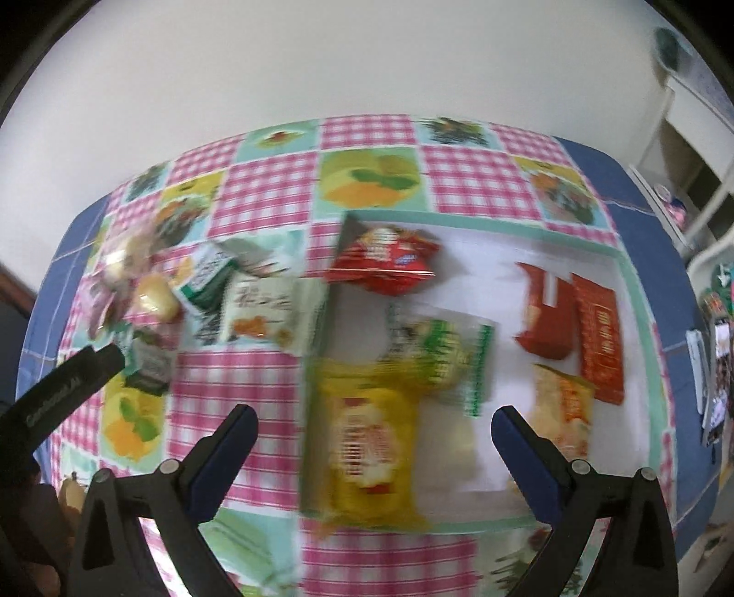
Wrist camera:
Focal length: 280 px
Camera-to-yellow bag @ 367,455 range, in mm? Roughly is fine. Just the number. 126
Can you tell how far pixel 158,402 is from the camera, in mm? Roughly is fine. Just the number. 196
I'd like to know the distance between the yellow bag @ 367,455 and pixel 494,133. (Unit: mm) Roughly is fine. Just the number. 426
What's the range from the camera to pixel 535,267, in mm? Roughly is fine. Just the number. 202
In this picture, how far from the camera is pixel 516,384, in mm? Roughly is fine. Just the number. 188
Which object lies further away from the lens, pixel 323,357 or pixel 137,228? pixel 137,228
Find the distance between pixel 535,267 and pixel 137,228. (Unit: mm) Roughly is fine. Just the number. 488
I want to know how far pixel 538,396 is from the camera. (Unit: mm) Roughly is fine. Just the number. 169
